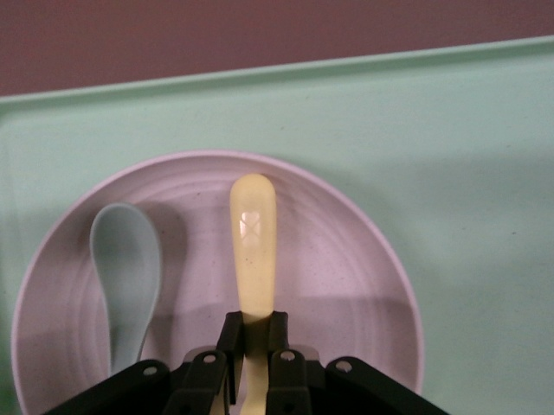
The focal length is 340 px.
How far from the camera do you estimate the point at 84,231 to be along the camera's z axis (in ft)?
0.551

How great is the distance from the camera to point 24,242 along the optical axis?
18.7cm

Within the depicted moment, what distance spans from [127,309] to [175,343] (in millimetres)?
32

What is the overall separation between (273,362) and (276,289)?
63mm

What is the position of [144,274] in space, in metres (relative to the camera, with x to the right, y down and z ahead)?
(-0.068, 0.033, 0.169)

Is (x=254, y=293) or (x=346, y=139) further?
(x=346, y=139)

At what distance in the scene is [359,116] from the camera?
0.175m

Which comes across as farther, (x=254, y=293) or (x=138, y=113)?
(x=138, y=113)

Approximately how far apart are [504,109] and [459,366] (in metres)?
0.138

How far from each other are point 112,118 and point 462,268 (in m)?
0.205

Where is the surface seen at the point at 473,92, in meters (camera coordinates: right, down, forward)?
(0.101, -0.060, 0.172)

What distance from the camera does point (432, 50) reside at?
0.540ft

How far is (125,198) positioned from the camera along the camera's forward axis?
0.170 meters

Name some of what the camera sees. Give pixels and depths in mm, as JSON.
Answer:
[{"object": "grey-green spoon", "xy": [126, 276], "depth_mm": 169}, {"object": "pale yellow plastic fork", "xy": [254, 245], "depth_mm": 146}, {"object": "round beige-white plate", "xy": [345, 284], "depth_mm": 176}]

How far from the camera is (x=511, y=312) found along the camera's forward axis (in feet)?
0.578

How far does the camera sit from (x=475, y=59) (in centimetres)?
16.9

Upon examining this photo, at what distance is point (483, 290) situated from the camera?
0.579 ft
